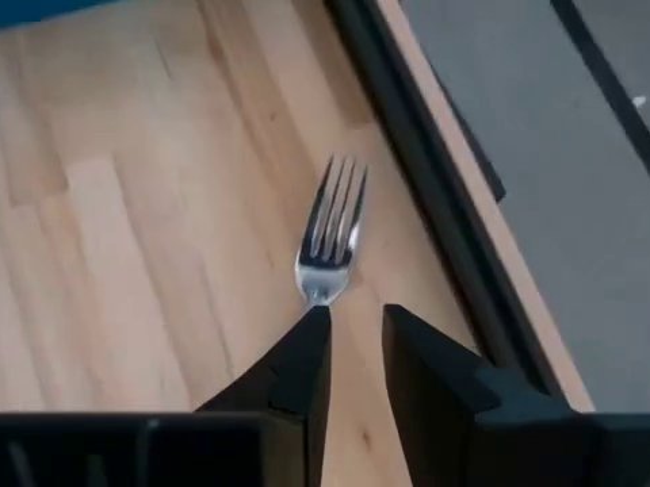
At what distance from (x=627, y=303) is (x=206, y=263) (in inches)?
41.10

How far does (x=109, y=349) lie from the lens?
0.193 m

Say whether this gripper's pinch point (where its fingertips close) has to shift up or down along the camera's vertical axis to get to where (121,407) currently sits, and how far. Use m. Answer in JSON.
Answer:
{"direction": "down", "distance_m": 0.052}

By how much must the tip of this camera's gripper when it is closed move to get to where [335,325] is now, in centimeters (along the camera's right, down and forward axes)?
(-0.4, 1.9, 9.6)

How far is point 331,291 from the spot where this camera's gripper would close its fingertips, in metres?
0.096

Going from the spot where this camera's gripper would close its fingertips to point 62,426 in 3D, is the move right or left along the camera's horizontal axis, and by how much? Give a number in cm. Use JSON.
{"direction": "left", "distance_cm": 3.0}

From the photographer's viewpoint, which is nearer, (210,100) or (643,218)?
(210,100)

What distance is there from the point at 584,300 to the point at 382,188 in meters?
0.909

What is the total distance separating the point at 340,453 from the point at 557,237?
943 mm

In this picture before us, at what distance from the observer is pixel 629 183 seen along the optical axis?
1.029 m

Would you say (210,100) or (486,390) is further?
(210,100)

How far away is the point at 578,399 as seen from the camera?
195 mm

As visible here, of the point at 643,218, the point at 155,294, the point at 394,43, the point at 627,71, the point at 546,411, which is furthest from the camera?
the point at 627,71

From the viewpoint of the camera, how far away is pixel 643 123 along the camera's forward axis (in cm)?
107.4

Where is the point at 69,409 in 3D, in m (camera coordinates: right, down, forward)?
(-0.110, 0.072, 0.186)

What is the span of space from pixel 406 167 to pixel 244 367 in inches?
5.00

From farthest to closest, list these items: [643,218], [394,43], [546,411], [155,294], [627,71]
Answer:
[627,71], [643,218], [394,43], [155,294], [546,411]

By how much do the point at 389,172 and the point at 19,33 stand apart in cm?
20.8

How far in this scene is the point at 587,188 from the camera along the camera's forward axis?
1015mm

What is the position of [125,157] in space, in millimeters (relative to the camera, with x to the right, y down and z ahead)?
(-99, -43, 216)

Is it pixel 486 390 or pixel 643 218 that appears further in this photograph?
pixel 643 218

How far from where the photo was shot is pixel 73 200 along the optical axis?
209 millimetres

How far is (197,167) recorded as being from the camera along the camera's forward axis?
219mm

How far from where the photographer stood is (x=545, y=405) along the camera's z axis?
6.2 cm

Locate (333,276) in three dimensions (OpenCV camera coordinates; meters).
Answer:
(0.004, 0.016, 0.206)

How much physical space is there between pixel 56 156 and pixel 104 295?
0.076m

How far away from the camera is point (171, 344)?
0.196 m
